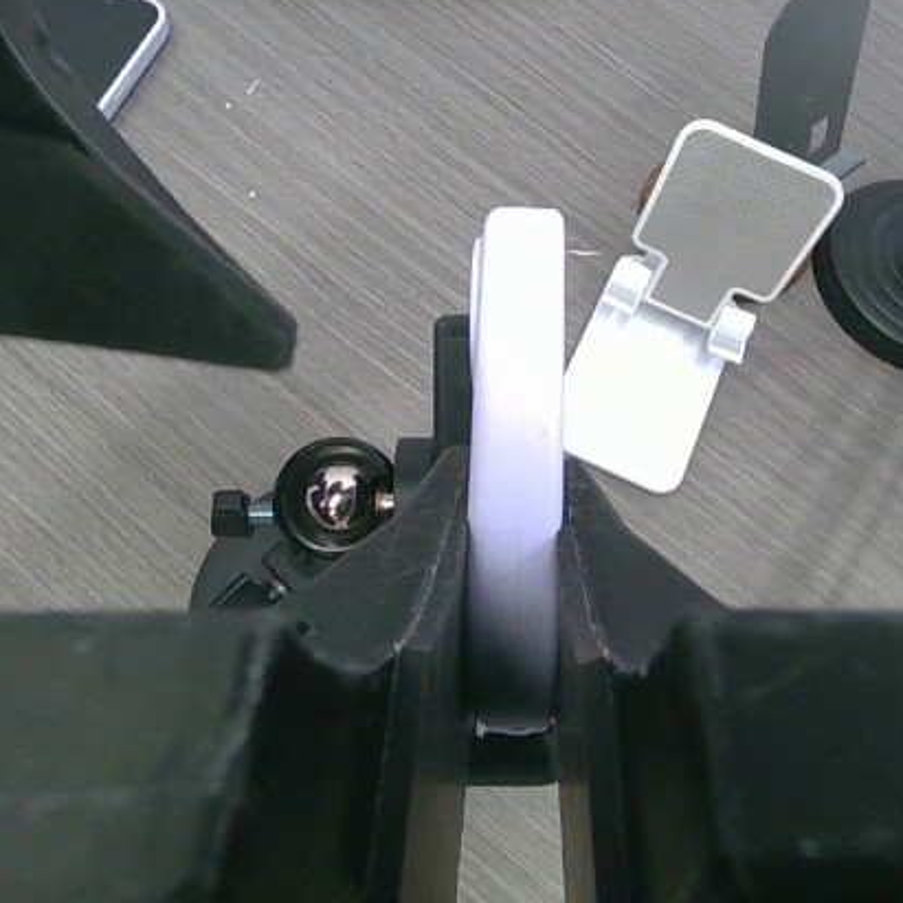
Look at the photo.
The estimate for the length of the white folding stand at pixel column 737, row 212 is 5.9 in.
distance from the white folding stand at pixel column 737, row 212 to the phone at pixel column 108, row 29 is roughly 12.6 in
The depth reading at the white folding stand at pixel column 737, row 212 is 13.0 in.
